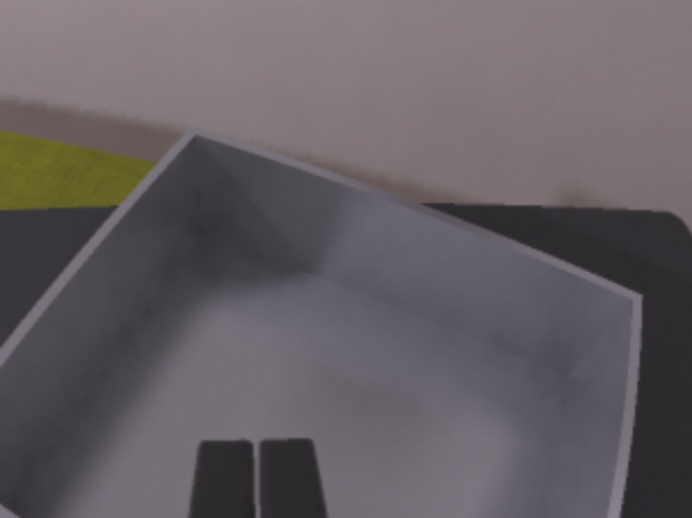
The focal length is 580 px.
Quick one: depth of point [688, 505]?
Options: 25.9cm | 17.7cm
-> 25.9cm
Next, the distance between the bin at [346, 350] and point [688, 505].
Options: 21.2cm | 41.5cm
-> 21.2cm
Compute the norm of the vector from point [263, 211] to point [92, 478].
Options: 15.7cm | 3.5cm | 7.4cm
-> 15.7cm
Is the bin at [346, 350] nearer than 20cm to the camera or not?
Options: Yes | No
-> No
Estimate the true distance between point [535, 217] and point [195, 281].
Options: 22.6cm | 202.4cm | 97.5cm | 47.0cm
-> 22.6cm
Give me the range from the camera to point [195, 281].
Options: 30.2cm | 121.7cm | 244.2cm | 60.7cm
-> 30.2cm
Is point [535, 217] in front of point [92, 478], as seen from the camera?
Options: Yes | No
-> No
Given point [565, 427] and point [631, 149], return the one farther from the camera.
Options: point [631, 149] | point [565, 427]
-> point [631, 149]
